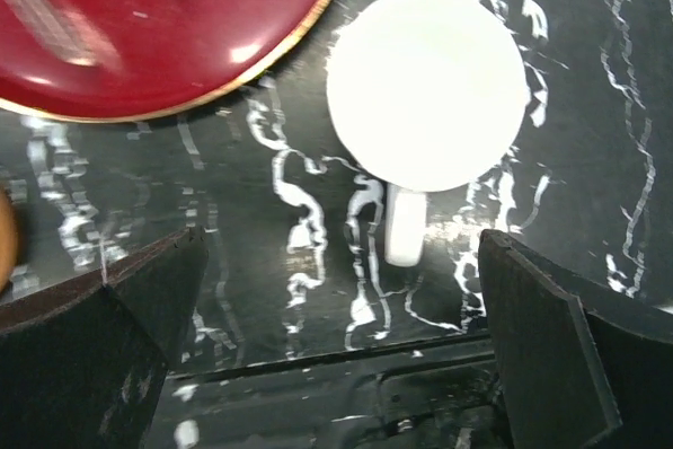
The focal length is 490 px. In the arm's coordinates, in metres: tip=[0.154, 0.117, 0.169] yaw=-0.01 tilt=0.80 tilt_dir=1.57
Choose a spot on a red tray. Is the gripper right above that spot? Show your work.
Red tray: at (192, 37)
Going straight down, the gripper lands at: (349, 191)
Gap right in the image ≈ -0.092 m
Gap up in the image ≈ 0.093 m
Image right, in the arm's axes = (cos(yaw), sin(yaw)) = (cos(-0.01), sin(-0.01)) = (1.000, -0.010)
Image up, in the arm's axes = (-sin(yaw), cos(yaw)) = (0.010, 1.000)
Move = gap right * image right + gap up * image up = -0.092 * (1.000, -0.010) + 0.093 * (0.010, 1.000) = (-0.091, 0.094) m
New position = tip + move = (0.154, 0.117) + (-0.091, 0.094) = (0.063, 0.211) m
Distance to move = sqrt((-0.091)^2 + 0.094^2) = 0.131 m
Lined up (within 0.02 m)? 0.131 >= 0.02, so no
